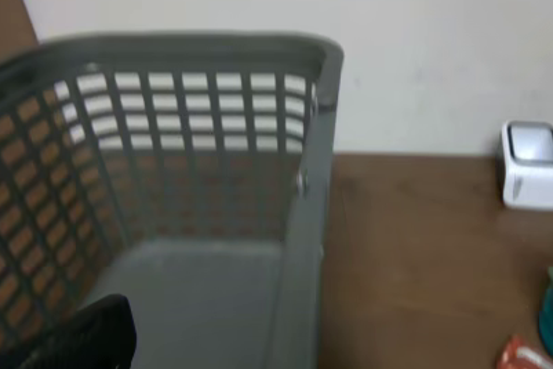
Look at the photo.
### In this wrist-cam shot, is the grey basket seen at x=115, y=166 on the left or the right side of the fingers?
left

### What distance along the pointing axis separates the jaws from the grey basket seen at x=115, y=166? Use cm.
34.5 cm

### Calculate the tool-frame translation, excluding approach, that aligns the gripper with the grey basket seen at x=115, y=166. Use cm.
left 23.9 cm; down 13.7 cm

